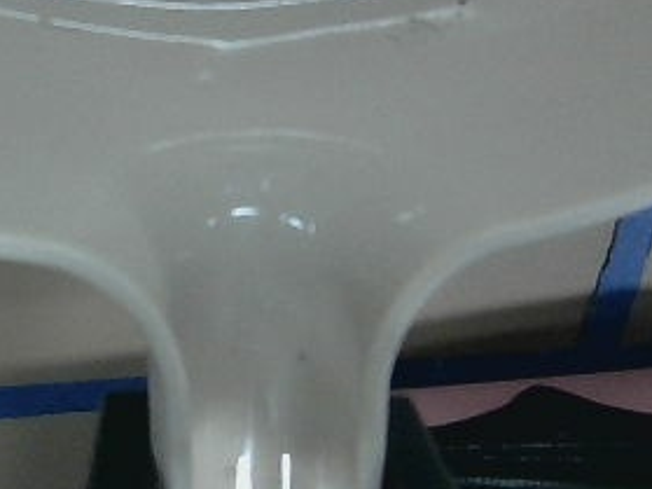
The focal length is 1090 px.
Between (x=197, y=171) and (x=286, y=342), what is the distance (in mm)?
30

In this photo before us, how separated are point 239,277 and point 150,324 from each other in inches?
0.61

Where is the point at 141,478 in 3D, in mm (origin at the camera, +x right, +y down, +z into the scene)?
(-21, 27, 127)

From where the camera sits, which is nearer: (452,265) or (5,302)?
(452,265)

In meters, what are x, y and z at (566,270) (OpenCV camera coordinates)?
(0.055, 0.006, 0.261)

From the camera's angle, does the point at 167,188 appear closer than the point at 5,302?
Yes

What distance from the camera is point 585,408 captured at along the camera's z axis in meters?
0.259

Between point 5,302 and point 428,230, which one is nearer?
point 428,230

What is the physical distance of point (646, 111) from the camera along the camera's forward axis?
0.162 meters

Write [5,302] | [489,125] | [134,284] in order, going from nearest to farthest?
1. [134,284]
2. [489,125]
3. [5,302]

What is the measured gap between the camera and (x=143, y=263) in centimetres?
14.7

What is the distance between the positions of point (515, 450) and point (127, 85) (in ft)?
0.412

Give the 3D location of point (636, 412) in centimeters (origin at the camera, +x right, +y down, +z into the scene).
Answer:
(7.0, 3.8, 26.1)

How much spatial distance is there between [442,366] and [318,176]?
0.118 metres

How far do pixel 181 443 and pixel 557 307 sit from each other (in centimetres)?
14.5

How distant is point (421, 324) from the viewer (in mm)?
261

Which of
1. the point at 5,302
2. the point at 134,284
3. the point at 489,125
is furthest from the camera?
the point at 5,302

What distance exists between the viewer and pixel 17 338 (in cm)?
23.5

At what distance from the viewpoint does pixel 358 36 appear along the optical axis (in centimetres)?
18.4

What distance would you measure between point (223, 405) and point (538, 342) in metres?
0.143

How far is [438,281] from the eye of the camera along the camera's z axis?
149mm

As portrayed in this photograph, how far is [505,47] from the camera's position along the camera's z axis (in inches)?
6.98

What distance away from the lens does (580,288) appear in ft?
0.870
